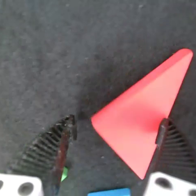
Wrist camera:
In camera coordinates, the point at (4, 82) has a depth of 112 mm.
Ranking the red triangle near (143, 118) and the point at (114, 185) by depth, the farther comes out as the point at (114, 185).
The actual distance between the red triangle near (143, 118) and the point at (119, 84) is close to 26 mm.
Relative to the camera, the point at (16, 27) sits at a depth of 100 mm.
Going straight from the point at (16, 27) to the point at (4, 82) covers 34 mm.
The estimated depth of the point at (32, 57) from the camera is 107 mm.
